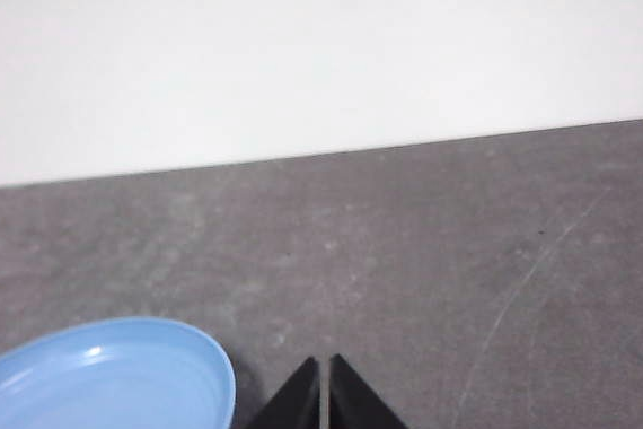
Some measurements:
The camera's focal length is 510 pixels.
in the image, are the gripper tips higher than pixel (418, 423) yes
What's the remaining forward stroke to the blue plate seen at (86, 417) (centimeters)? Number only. 15.0
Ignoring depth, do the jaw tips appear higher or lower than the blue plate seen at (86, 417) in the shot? higher
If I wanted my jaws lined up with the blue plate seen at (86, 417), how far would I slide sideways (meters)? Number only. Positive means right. -0.144
